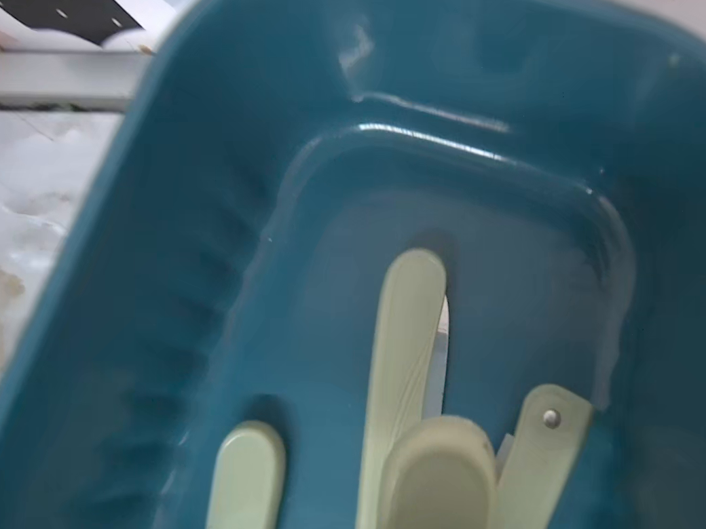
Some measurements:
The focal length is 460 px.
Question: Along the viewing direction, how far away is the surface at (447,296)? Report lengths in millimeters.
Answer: 163 mm

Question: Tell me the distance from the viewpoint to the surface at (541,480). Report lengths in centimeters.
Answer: 13.2 cm

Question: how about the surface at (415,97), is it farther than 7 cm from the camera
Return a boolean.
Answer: true

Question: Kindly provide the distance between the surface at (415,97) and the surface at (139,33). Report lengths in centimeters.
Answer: 14.6 cm

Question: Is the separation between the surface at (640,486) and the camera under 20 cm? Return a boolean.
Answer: true

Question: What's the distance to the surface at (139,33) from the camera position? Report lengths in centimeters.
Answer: 24.0 cm

